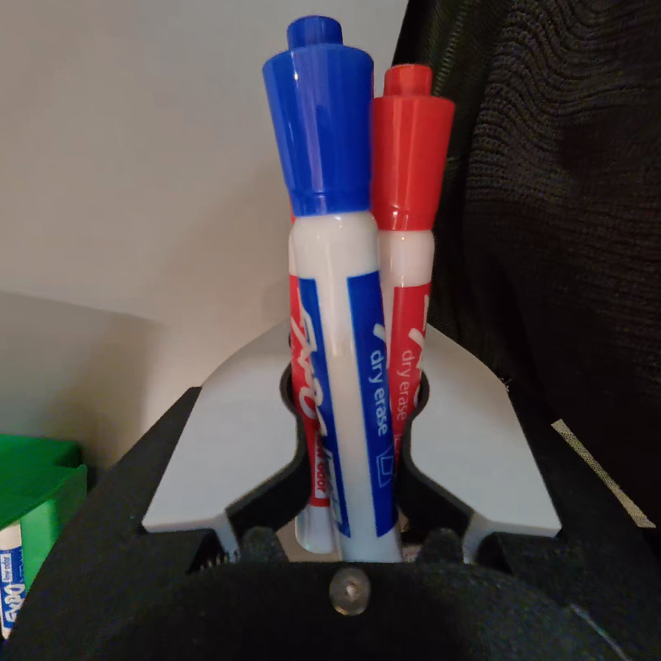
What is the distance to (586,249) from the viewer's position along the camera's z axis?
143 millimetres

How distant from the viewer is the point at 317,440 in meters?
0.091

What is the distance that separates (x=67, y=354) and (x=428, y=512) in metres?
0.211

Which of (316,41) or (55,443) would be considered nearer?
(316,41)

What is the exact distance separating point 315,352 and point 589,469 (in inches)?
2.40

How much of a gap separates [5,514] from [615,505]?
212 millimetres

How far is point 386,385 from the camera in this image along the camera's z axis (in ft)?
0.257

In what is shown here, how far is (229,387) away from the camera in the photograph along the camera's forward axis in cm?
9.6

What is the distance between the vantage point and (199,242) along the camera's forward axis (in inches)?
7.47

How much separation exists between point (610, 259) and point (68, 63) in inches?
9.51

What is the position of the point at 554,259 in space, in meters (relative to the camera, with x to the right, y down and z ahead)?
(0.103, -0.032, 0.158)

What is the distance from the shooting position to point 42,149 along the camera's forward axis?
17.8 cm

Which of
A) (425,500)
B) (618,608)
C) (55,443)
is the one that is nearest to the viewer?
(618,608)

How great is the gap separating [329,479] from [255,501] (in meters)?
0.027

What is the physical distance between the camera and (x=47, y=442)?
0.687 ft

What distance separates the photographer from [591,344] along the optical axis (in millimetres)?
143

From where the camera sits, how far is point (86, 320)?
198mm

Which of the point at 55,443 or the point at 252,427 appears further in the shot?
the point at 55,443

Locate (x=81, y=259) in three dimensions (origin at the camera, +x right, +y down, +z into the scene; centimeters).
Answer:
(-12.4, -3.4, 19.0)

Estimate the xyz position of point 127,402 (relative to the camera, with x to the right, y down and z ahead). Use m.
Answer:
(-0.115, 0.042, 0.211)

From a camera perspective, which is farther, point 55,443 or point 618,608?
point 55,443

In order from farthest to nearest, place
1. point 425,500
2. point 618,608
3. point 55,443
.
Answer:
point 55,443 > point 425,500 > point 618,608

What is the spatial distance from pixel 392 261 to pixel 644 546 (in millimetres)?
68
